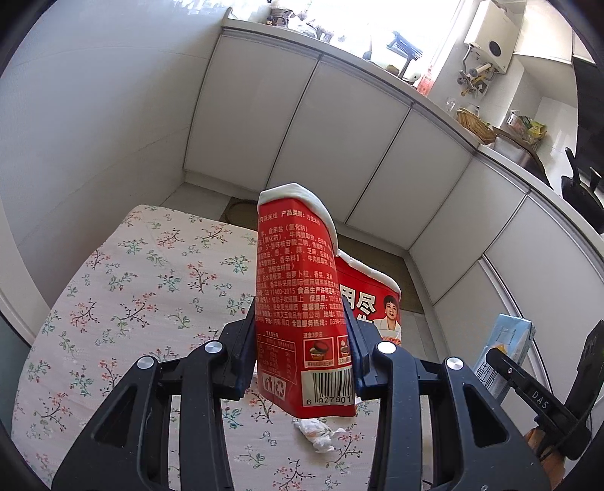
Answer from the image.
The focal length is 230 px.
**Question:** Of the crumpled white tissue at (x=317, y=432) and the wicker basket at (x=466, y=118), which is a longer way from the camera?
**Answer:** the wicker basket

